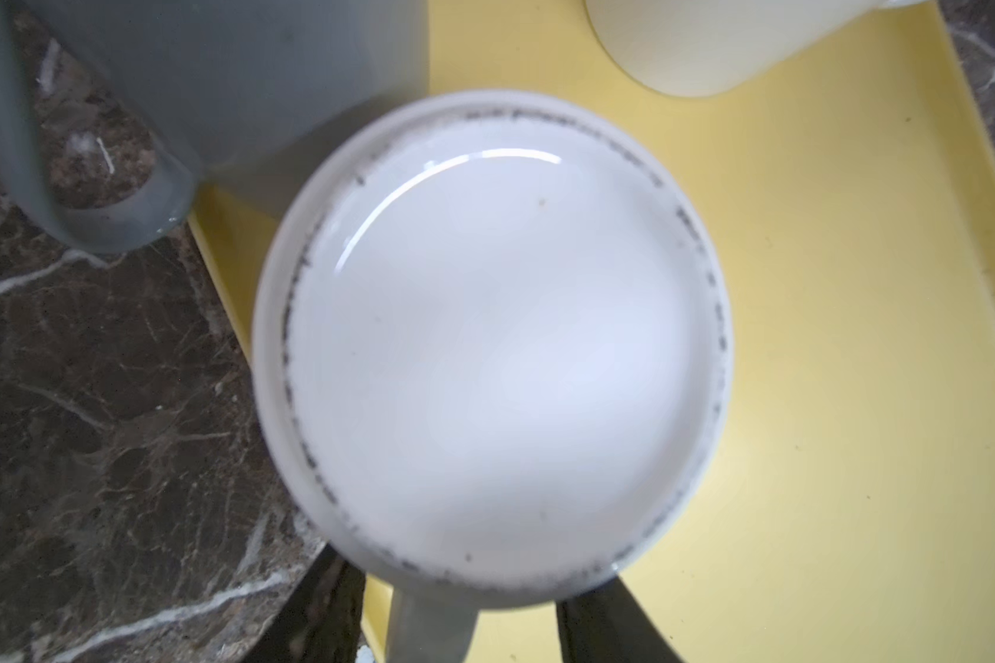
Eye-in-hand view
* **the grey mug near (x=253, y=60) left-right relation to gripper:** Left.
* **up-down alignment to the grey mug near (x=253, y=60), tool frame:** 3.7 inches up.
* **TCP advance needed to reach the grey mug near (x=253, y=60):** 0.6 inches.
* **claw tip to the white mug near (x=492, y=323) distance:** 2.4 inches.
